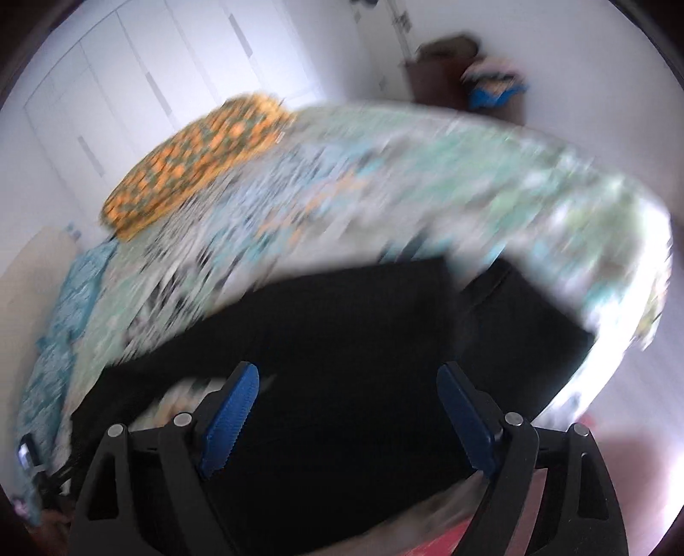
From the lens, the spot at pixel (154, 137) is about 1.435m away.
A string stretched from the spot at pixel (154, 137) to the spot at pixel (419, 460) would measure 2.486m.
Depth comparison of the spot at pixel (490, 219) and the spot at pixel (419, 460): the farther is the spot at pixel (490, 219).
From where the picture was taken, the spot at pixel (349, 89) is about 2.285m away.
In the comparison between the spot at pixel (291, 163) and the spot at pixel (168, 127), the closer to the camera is the spot at pixel (291, 163).
